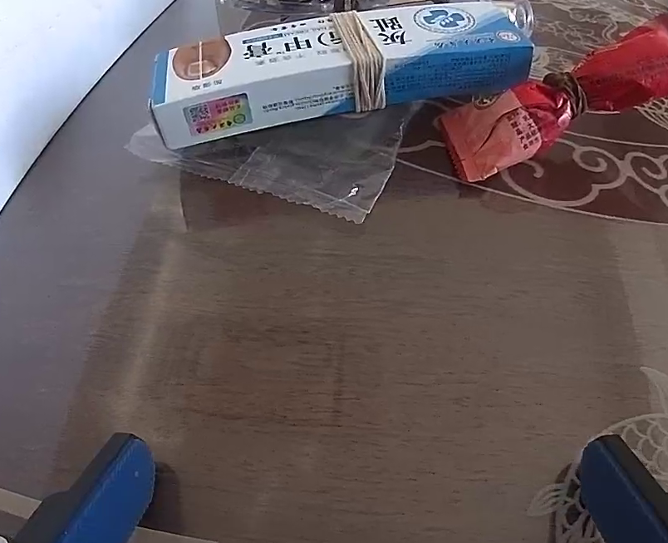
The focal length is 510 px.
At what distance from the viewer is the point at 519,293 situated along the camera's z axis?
0.472 ft

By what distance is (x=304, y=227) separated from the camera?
0.165m

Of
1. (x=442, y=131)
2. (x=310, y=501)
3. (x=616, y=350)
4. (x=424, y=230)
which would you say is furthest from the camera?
(x=442, y=131)

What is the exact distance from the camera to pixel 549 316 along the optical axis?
138 mm

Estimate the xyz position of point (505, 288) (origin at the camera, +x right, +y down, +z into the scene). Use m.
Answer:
(0.051, 0.005, 0.145)

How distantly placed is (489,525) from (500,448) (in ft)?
0.065

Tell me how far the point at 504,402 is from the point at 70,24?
0.828 ft

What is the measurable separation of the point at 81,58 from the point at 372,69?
16.2 cm

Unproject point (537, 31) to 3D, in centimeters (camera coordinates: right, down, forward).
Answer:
(12.0, -14.6, 26.7)

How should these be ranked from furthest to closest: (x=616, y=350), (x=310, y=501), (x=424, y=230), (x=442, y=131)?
1. (x=442, y=131)
2. (x=424, y=230)
3. (x=616, y=350)
4. (x=310, y=501)

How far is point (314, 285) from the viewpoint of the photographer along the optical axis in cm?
15.0

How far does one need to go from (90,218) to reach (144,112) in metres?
0.070

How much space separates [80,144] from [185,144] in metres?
0.071

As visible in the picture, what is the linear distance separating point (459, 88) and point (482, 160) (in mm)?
34

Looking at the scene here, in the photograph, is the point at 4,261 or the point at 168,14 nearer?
the point at 4,261

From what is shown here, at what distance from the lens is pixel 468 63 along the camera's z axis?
6.87 inches

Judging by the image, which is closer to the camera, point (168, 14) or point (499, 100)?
point (499, 100)

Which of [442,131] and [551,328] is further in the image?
[442,131]

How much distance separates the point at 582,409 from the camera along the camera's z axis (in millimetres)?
119

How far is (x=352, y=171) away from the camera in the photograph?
0.175m

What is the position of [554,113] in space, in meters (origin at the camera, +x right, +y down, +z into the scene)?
(0.078, -0.057, 0.164)

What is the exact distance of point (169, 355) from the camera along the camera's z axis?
13.6cm

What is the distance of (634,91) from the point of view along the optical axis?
0.531 feet
